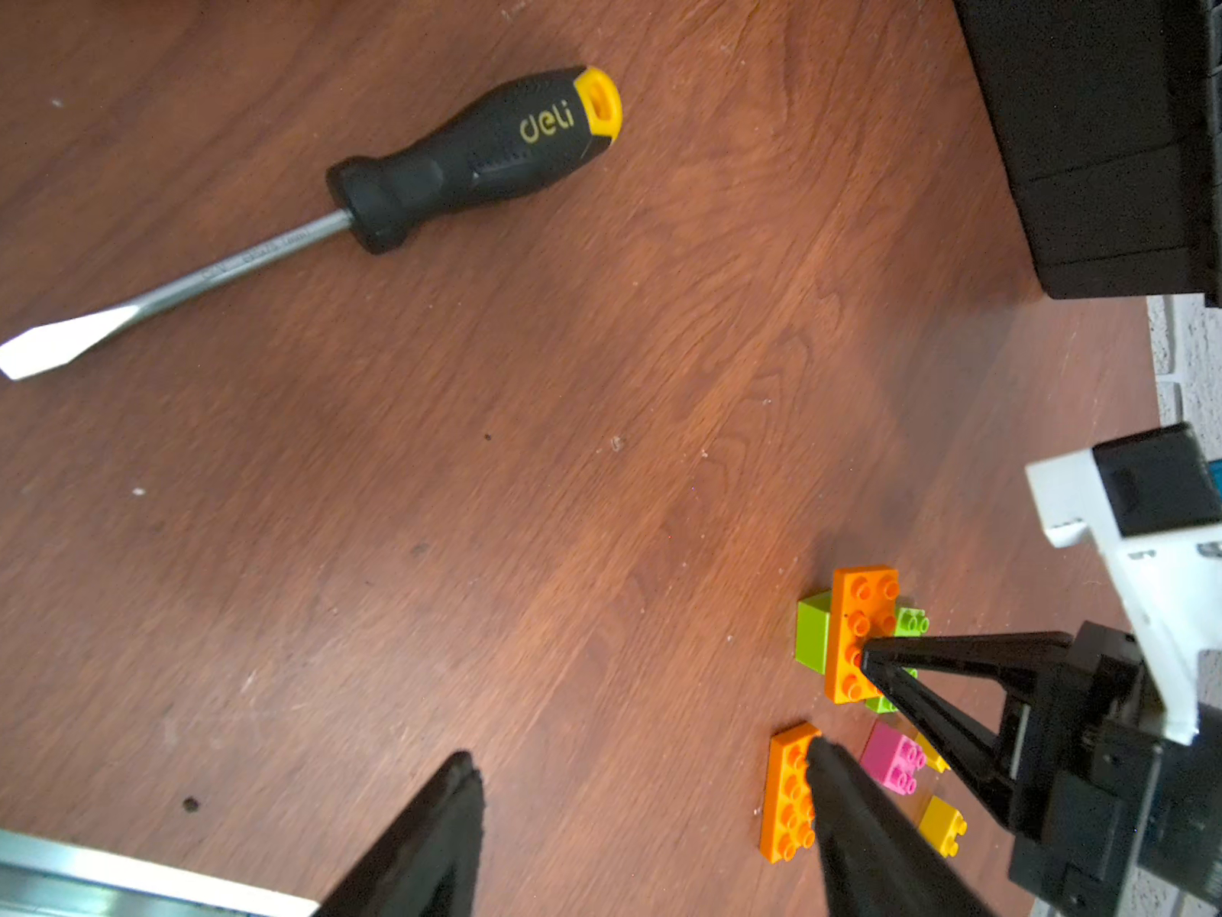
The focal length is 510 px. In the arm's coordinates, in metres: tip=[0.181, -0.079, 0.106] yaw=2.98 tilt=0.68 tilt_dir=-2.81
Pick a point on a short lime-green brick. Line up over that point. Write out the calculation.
Short lime-green brick: at (813, 639)
Spot straight below the gripper: (479, 578)
Offset right in the image ≈ 0.165 m
Offset up in the image ≈ -0.063 m
Image right, in the arm's axes = (cos(yaw), sin(yaw)) = (cos(2.98), sin(2.98)) = (-0.987, 0.161)
Image up, in the arm's axes = (-sin(yaw), cos(yaw)) = (-0.161, -0.987)
Move = offset right · image right + offset up · image up = 0.165 · (-0.987, 0.161) + (-0.063) · (-0.161, -0.987) = (-0.153, 0.089) m
Goal = tip + move = (0.181, -0.079) + (-0.153, 0.089) = (0.028, 0.010) m
Length of the move = √((-0.153)² + 0.089²) = 0.177 m
Lined up already (within 0.02 m)? 0.177 ≥ 0.02, so no
